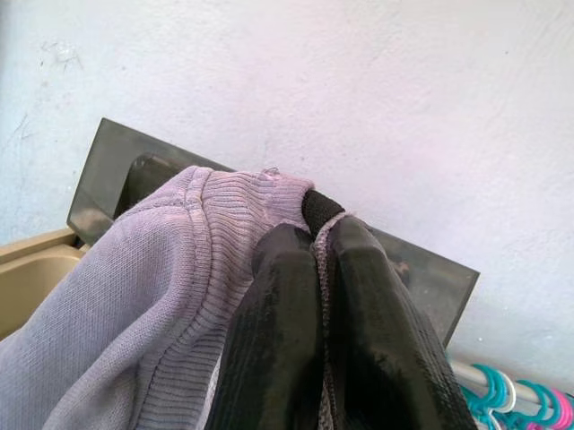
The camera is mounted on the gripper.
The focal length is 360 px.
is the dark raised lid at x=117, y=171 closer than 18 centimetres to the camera No
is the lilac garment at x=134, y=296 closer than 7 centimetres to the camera No
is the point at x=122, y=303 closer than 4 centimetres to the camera No
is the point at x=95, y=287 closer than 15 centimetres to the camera Yes
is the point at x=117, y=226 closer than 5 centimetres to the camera No
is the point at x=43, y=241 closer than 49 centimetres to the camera Yes
